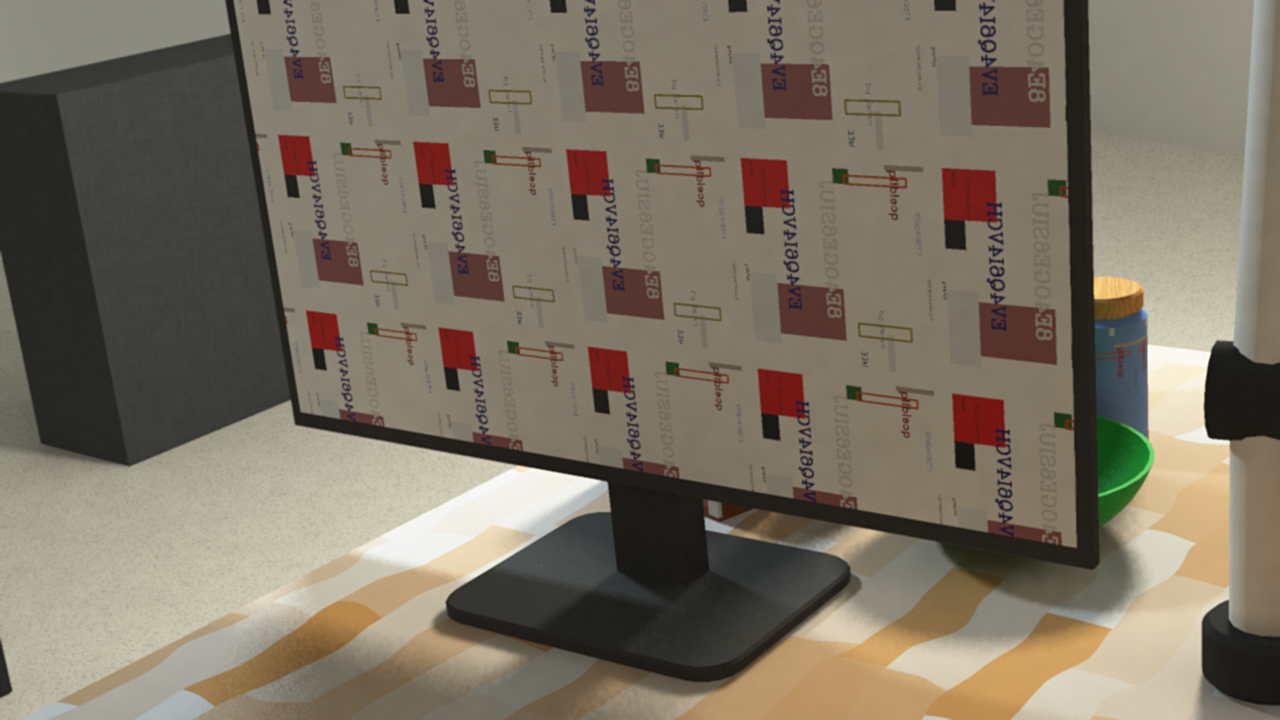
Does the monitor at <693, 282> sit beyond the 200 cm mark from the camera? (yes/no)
No
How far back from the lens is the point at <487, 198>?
I'd estimate 112.9 cm.
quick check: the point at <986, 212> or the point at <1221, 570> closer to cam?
the point at <986, 212>
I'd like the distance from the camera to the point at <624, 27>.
It's about 102.8 cm away.
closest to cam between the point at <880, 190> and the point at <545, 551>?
Going with the point at <880, 190>.
